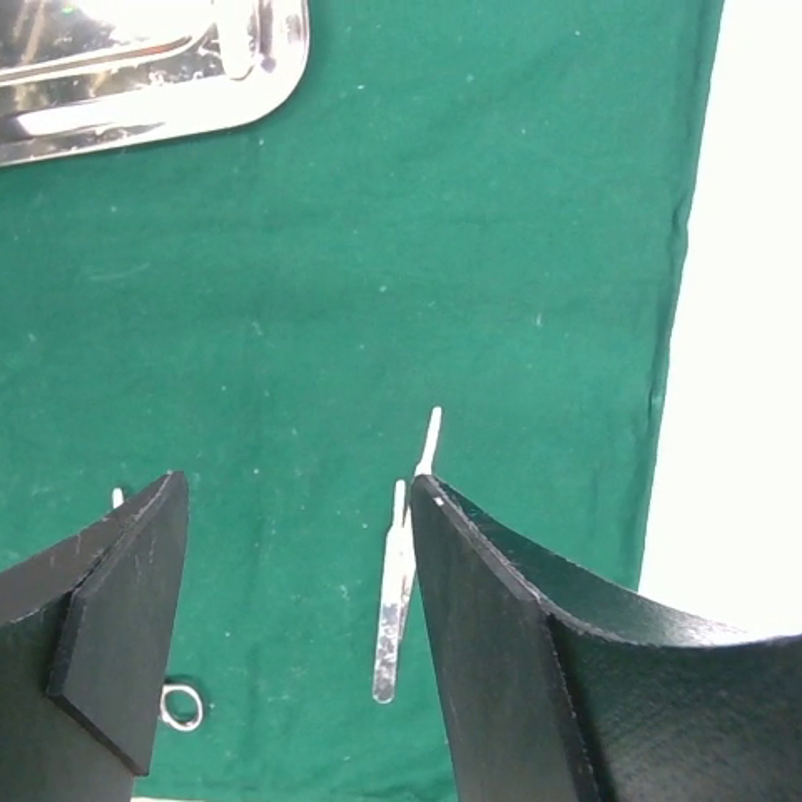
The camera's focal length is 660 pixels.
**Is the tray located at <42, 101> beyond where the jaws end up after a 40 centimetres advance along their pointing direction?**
No.

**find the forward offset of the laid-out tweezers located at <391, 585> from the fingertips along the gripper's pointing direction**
6.3 centimetres.

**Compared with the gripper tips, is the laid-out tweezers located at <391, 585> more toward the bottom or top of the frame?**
Bottom.

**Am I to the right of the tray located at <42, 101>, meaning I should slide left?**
Yes.

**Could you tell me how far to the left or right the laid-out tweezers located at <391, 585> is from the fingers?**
Right: 4.5 centimetres.

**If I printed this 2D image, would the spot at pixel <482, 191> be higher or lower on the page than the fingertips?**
Higher.

